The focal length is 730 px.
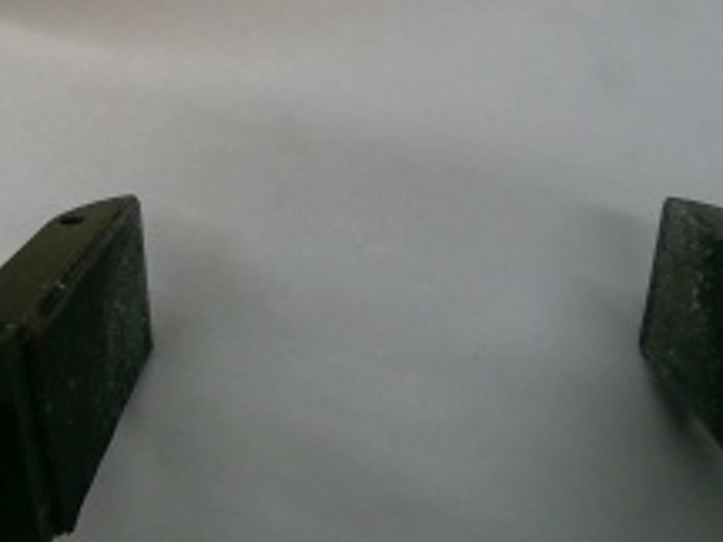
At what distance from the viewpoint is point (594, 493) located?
0.098 meters

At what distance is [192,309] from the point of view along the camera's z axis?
0.348ft

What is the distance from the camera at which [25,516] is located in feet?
0.210

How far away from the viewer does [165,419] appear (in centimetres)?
10.0

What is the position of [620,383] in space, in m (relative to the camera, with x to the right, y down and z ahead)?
(0.036, 0.016, 0.104)

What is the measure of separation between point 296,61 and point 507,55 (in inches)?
1.46

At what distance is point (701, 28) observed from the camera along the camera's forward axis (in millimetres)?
131

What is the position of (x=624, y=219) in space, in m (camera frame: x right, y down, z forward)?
(0.041, -0.008, 0.115)

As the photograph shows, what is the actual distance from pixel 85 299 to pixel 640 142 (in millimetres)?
92

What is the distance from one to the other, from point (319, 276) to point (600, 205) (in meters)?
0.046

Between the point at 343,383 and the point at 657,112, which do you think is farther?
the point at 657,112

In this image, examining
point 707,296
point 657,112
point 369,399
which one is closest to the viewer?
point 707,296

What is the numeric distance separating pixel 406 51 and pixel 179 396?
7.0 cm

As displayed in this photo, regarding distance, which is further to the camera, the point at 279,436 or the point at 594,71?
the point at 594,71

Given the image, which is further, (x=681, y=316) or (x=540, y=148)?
(x=540, y=148)

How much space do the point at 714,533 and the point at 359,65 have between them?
88mm

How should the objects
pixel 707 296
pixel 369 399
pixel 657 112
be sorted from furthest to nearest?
pixel 657 112
pixel 369 399
pixel 707 296

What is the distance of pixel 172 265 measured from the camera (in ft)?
0.356

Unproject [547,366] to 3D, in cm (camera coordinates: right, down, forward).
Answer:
(2.6, 1.3, 10.5)

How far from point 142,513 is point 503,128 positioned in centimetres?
8.0

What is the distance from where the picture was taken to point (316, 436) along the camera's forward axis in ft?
0.327

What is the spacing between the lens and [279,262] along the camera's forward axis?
11.0 centimetres

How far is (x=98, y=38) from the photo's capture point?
0.412 ft
